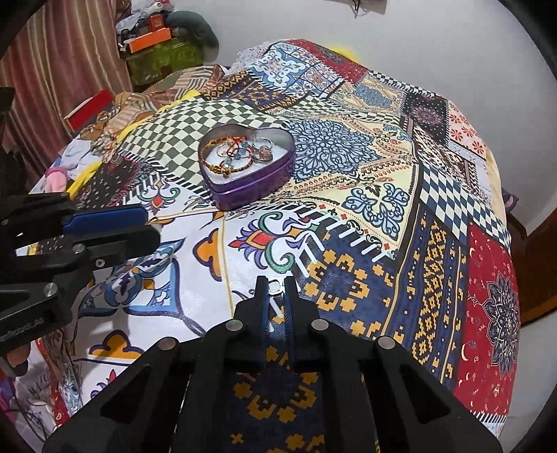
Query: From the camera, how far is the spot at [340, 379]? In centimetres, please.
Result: I'd say 5.0 centimetres.
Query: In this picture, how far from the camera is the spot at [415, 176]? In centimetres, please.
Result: It's 17.1 centimetres away.
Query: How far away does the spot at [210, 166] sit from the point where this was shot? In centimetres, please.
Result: It's 19.0 centimetres away.
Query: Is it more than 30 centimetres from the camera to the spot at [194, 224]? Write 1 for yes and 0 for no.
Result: 0
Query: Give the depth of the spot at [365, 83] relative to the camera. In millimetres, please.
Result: It's roughly 473 millimetres from the lens.
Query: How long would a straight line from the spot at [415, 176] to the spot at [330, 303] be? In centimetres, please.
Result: About 15.3 centimetres apart.
